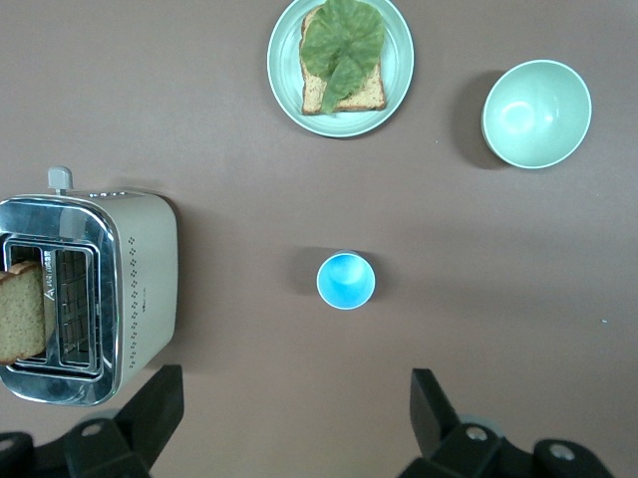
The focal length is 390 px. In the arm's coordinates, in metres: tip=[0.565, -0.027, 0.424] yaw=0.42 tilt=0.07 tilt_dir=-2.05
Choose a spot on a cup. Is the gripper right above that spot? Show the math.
Cup: pixel (346, 281)
Going straight down, the gripper lands at: (330, 247)
Gap right in the picture ≈ 0.023 m
Gap up in the picture ≈ -0.052 m
Picture right, in the arm's axes = (cos(yaw), sin(yaw)) = (cos(0.42), sin(0.42)) = (0.913, 0.408)
Picture up, in the arm's axes = (-sin(yaw), cos(yaw)) = (-0.408, 0.913)
Move = gap right · picture right + gap up · picture up = 0.023 · (0.913, 0.408) + (-0.052) · (-0.408, 0.913) = (0.042, -0.038) m
Target = tip + move = (0.565, -0.027) + (0.042, -0.038) = (0.607, -0.065) m
Length of the move = √(0.042² + (-0.038)²) = 0.057 m
Lined up (within 0.02 m)? 0.057 ≥ 0.02, so no
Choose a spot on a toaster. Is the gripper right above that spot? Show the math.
Toaster: pixel (105, 244)
Going straight down, the gripper lands at: (330, 247)
Gap right in the picture ≈ -0.243 m
Gap up in the picture ≈ 0.032 m
Picture right, in the arm's axes = (cos(yaw), sin(yaw)) = (cos(0.42), sin(0.42)) = (0.913, 0.408)
Picture up, in the arm's axes = (-sin(yaw), cos(yaw)) = (-0.408, 0.913)
Move = gap right · picture right + gap up · picture up = -0.243 · (0.913, 0.408) + 0.032 · (-0.408, 0.913) = (-0.235, -0.070) m
Target = tip + move = (0.565, -0.027) + (-0.235, -0.070) = (0.330, -0.097) m
Length of the move = √((-0.235)² + (-0.070)²) = 0.245 m
Lined up (within 0.02 m)? 0.245 ≥ 0.02, so no
